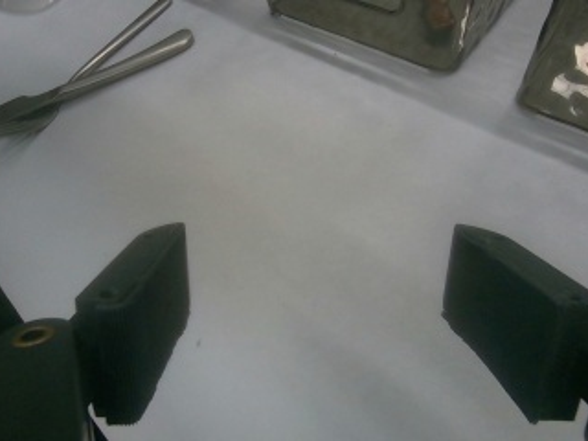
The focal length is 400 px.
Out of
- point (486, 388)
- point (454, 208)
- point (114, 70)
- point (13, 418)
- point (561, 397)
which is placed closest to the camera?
point (13, 418)

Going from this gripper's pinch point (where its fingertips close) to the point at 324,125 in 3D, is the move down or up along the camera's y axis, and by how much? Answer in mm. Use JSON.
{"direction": "up", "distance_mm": 64}

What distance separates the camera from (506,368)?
0.081 m

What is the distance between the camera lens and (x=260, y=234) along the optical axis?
0.215 metres

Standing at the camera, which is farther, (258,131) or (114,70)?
(114,70)

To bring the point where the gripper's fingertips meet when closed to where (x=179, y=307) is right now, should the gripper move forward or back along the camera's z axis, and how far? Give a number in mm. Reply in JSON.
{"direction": "back", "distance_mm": 21}

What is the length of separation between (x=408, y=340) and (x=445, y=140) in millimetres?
112

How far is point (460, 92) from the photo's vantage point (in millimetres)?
236

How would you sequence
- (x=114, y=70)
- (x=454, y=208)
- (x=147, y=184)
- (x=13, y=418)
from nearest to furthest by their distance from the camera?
1. (x=13, y=418)
2. (x=454, y=208)
3. (x=147, y=184)
4. (x=114, y=70)

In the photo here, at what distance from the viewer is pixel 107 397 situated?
0.068 meters

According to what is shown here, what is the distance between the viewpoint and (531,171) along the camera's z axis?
205 millimetres

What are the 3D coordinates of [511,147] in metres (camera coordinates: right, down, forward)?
(0.114, -0.038, 0.213)

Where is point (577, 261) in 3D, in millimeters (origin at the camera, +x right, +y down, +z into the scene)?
(126, 18, 181)

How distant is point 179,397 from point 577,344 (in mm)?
164

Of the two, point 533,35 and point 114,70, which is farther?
point 114,70

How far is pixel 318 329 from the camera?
7.35 inches

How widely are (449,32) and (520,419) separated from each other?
0.190 meters

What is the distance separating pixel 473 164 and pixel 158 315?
0.614 ft

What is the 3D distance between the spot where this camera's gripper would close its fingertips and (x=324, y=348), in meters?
0.087

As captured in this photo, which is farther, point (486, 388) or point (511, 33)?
point (511, 33)

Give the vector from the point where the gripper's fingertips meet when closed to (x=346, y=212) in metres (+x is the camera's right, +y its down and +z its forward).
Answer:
(0.022, -0.011, 0.100)

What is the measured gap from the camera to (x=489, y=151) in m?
0.215

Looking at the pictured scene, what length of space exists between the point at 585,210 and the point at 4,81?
41.6 cm

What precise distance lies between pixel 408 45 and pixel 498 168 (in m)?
0.091

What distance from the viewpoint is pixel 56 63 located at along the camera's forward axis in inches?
12.65

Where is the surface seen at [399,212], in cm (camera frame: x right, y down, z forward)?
(5.4, -0.4, 20.8)

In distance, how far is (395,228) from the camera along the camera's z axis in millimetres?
203
